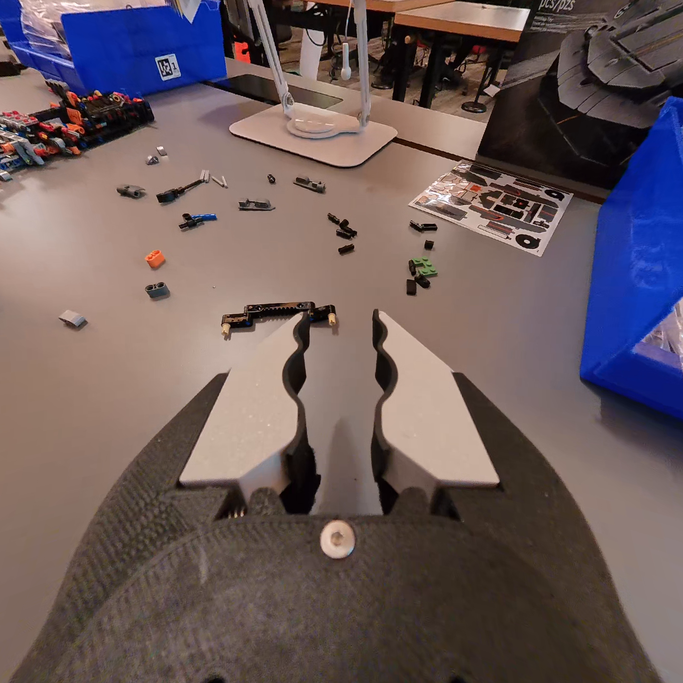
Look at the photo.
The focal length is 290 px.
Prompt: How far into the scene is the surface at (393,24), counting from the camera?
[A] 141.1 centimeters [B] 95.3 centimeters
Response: A

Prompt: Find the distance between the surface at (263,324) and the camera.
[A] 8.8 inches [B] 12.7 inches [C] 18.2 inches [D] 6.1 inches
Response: A

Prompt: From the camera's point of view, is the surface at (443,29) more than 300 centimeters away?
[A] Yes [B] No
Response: B

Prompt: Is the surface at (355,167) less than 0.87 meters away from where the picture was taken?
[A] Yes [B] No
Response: A

